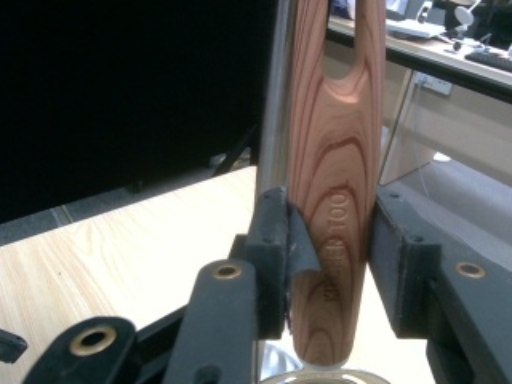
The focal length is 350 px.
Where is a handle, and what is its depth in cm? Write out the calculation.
Position in the image: (336, 104)
Opposite edges: (290, 181), (375, 184)
Apparent size = sqrt((375 - 290)^2 + (184 - 181)^2) = 85 px
Actual size ≈ 2.2 cm
Distance = focal length * actual size / apparent size = 350 * 2.2 / 85 = 9.1 cm
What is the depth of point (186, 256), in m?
0.498
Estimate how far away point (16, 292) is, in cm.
41.5
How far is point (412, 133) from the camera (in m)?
1.721
